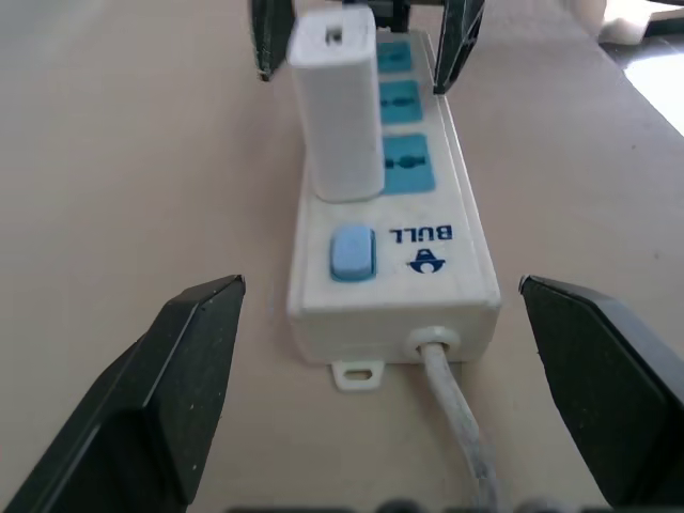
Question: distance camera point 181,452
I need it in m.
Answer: 0.066 m.

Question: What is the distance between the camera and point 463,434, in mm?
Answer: 106 mm.

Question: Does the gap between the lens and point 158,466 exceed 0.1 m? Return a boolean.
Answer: False

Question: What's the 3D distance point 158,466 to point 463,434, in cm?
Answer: 7.3 cm.

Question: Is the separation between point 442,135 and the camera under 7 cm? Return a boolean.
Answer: False

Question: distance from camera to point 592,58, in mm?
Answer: 237 mm.

